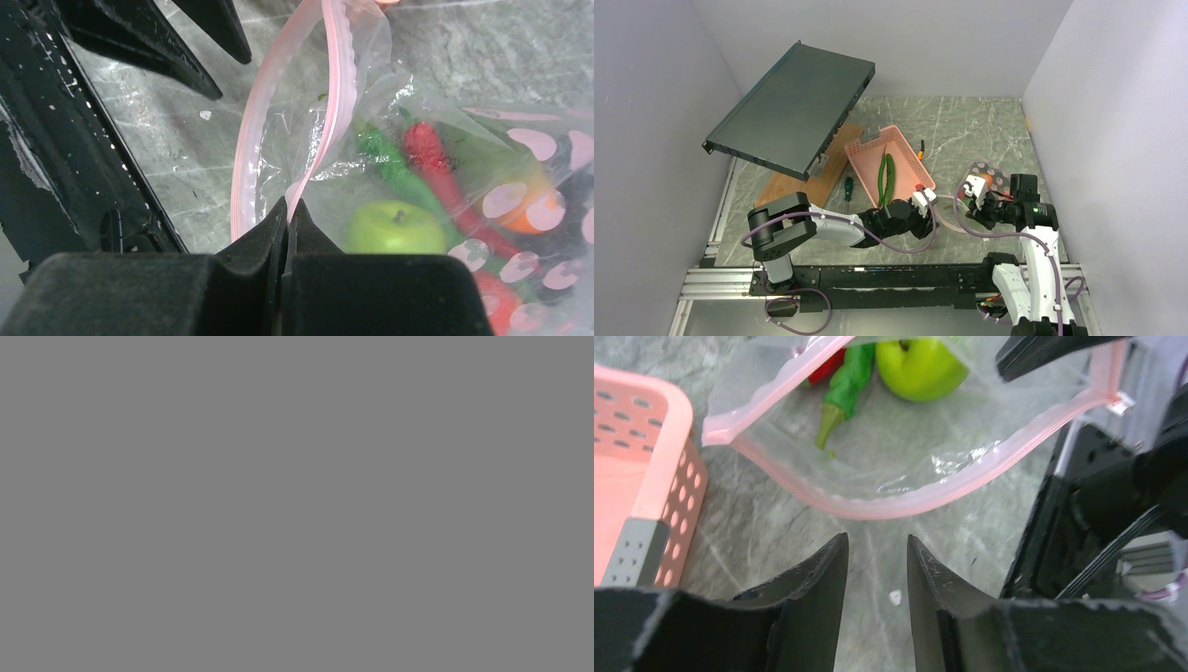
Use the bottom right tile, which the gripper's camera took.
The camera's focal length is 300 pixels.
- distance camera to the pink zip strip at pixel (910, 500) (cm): 17
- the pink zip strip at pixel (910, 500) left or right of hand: right
